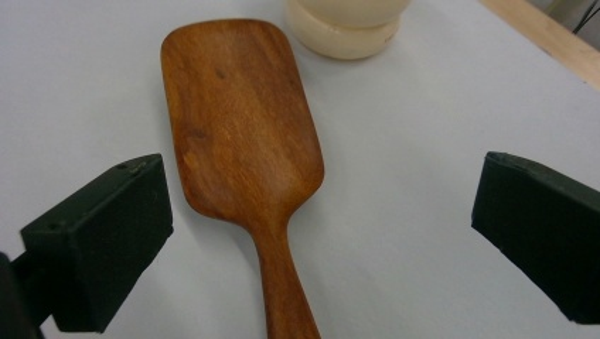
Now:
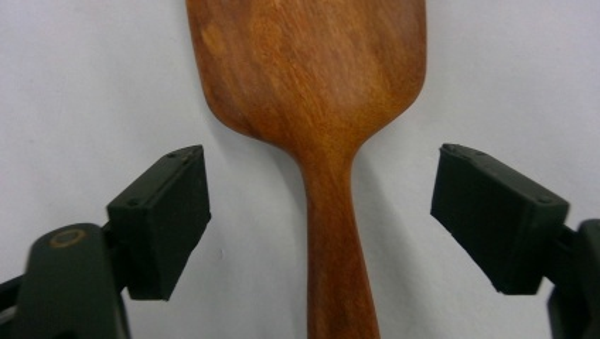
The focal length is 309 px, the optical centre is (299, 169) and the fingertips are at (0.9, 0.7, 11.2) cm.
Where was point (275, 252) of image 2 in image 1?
[239, 312]
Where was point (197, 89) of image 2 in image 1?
[178, 193]
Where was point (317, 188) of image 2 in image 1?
[264, 247]
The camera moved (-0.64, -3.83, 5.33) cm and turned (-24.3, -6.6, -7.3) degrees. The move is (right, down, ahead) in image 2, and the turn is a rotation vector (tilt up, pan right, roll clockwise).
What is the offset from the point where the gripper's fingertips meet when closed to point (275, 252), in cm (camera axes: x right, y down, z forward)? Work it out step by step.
Match in image 1: (239, 312)
Lens distortion: small
With the camera's turn undone = (239, 312) rotated by (24.3, 6.6, 7.3) degrees = (271, 166)
Disparity in y = 166 - 252 = -86 px
Pixels from centre = 166 - 169 = -3 px
Depth = (focal length * move down - pixels from centre * move ahead) / disparity = (309 * (-3.83) - (-3) * 5.33) / (-86) = (-1183.47 - (-15.99)) / (-86) = -1167.48 / (-86) = 13.6 cm
Right of the camera = (x - centre x) * depth / focal length = (275 - 299) * 13.6 / 309 = -1.1 cm
Down from the camera = (y - centre y) * depth / focal length = (252 - 169) * 13.6 / 309 = 3.7 cm
Offset = (right, down, depth) - fingertips = (-1.1, 3.7, 13.6) - (0.9, 0.7, 11.2) = (-2.0, 3.0, 2.4) cm
Between the fingers? no
